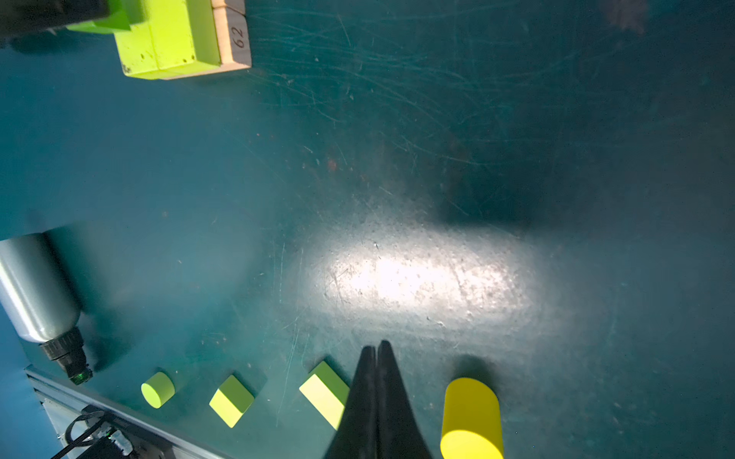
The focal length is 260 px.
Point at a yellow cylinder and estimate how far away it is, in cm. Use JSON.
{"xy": [471, 427], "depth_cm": 12.7}
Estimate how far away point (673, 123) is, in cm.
9.5
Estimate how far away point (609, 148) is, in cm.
10.4
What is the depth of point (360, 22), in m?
0.125
